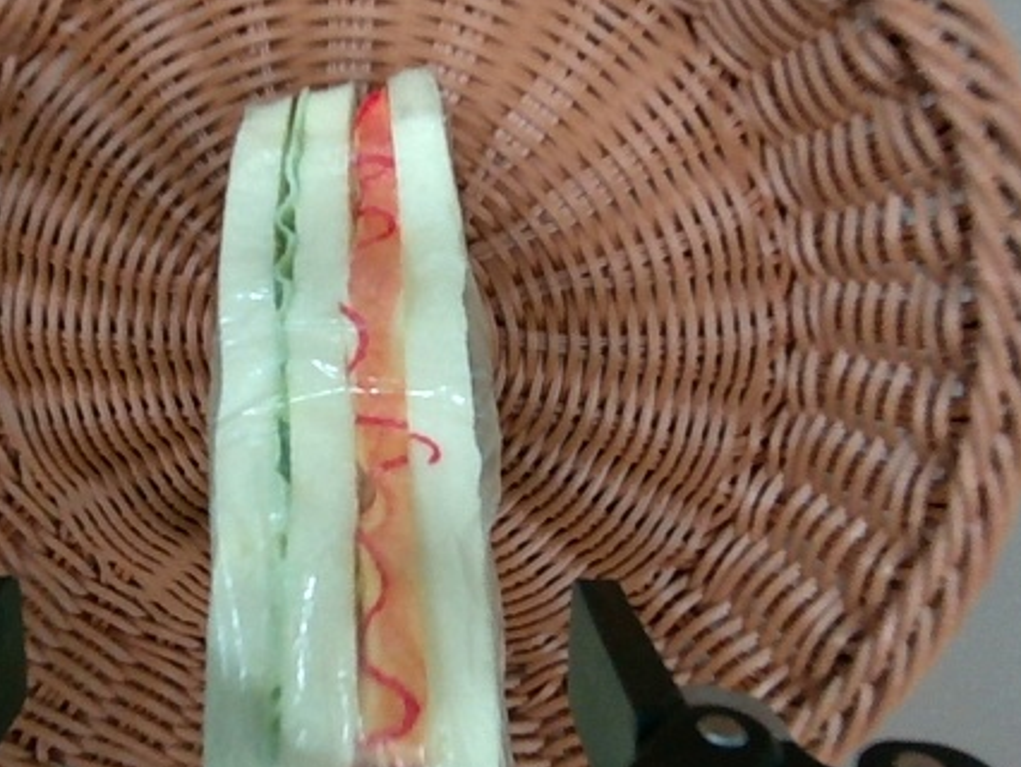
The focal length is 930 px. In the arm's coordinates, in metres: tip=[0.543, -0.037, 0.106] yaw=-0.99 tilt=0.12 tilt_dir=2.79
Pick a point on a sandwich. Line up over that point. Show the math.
Sandwich: pixel (355, 475)
Spot straight below the gripper: (304, 593)
Error right in the image ≈ 0.009 m
Error up in the image ≈ 0.021 m
Image right, in the arm's axes = (cos(yaw), sin(yaw)) = (cos(-0.99), sin(-0.99)) = (0.549, -0.836)
Image up, in the arm's axes = (-sin(yaw), cos(yaw)) = (0.836, 0.549)
Move = error right × image right + error up × image up = 0.009 × (0.549, -0.836) + 0.021 × (0.836, 0.549) = (0.022, 0.004) m
New position = tip + move = (0.543, -0.037) + (0.022, 0.004) = (0.565, -0.033) m
Distance to move = √(0.022² + 0.004²) = 0.022 m
Lined up to begin with (within 0.02 m)? 0.022 ≥ 0.02, so no
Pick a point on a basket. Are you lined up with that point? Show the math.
Basket: pixel (751, 188)
Spot straight below the gripper: (304, 593)
Error right in the image ≈ 0.098 m
Error up in the image ≈ 0.061 m
Image right, in the arm's axes = (cos(yaw), sin(yaw)) = (cos(-0.99), sin(-0.99)) = (0.549, -0.836)
Image up, in the arm's axes = (-sin(yaw), cos(yaw)) = (0.836, 0.549)
Move = error right × image right + error up × image up = 0.098 × (0.549, -0.836) + 0.061 × (0.836, 0.549) = (0.105, -0.048) m
New position = tip + move = (0.543, -0.037) + (0.105, -0.048) = (0.648, -0.085) m
Distance to move = √(0.105² + (-0.048)²) = 0.115 m
Lined up (within 0.02 m)? 0.115 ≥ 0.02, so no
